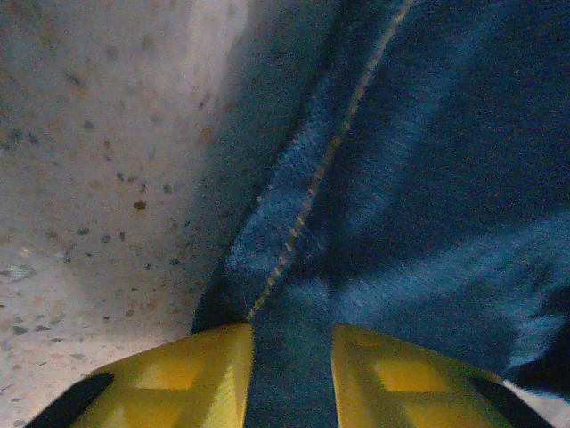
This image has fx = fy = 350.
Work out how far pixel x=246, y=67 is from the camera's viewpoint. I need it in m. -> It's roughly 0.069 m from the lens.
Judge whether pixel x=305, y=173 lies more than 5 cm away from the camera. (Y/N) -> Y
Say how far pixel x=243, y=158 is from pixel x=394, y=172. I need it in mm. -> The distance is about 41 mm.
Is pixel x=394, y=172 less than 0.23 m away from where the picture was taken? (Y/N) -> Y
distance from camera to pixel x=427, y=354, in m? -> Roughly 0.071 m.
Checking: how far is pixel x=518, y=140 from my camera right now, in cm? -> About 10.1 cm from the camera.
